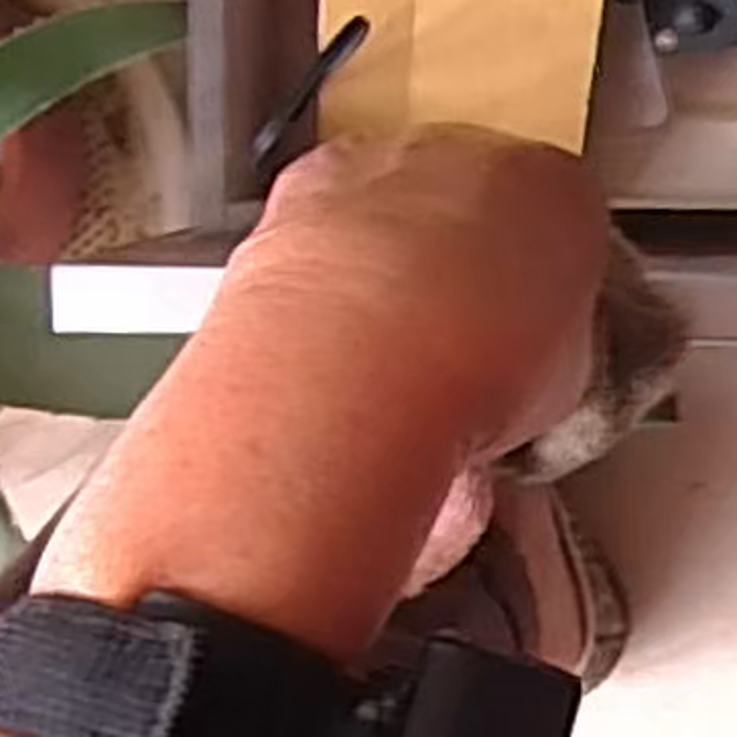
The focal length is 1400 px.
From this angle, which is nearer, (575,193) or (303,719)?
(303,719)

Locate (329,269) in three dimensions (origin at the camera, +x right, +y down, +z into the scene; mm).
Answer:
(-7, -19, 262)

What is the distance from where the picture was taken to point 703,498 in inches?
26.83

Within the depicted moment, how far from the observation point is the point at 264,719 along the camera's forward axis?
245mm

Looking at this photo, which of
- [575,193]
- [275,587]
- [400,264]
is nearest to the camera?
[275,587]

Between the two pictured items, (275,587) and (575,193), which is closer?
(275,587)

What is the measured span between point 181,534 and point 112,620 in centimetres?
1.7

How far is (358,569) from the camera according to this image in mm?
248

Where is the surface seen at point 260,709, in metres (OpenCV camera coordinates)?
(-0.017, 0.056, 0.244)

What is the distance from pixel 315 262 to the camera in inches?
10.42

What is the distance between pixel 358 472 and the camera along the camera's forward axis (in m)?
0.24

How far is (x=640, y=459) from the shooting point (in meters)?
0.68

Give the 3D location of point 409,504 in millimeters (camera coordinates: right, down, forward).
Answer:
(7, 24, 253)

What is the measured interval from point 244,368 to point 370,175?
0.207 ft

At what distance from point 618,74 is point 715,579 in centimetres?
29.1

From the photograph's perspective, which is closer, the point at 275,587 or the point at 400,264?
the point at 275,587

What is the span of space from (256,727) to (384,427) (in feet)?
0.17

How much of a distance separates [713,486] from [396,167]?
1.401 ft

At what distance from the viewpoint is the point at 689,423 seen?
675 mm

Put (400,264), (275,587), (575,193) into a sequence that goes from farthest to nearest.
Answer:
(575,193) > (400,264) > (275,587)

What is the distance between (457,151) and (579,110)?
0.658 feet

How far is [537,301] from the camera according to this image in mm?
285

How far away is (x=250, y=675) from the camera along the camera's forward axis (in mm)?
243
